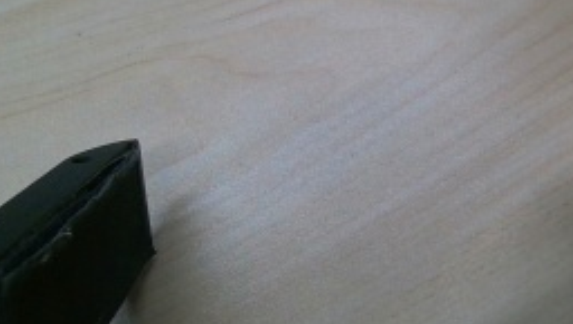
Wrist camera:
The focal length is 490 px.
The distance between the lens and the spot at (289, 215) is 11.3 cm.
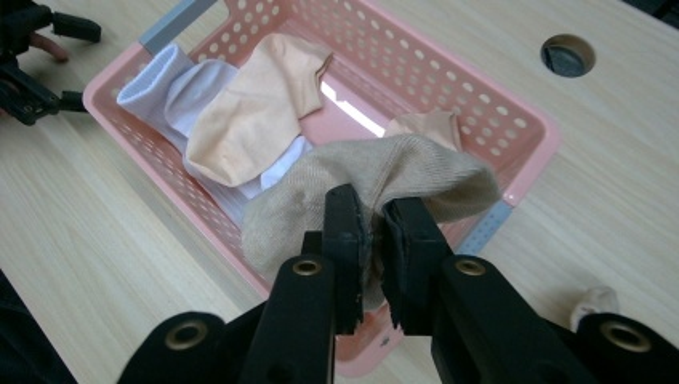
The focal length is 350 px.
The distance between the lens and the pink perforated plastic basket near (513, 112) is 24.1 cm.
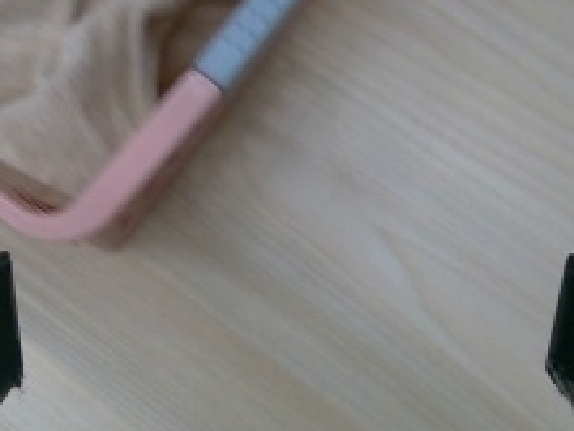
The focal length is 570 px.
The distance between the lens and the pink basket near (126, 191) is 15.1 cm.
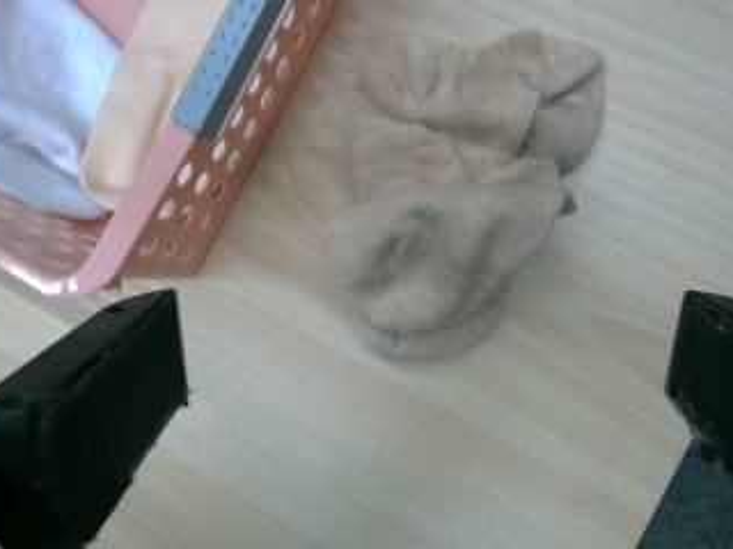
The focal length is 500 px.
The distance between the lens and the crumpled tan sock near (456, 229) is 19.3 cm.
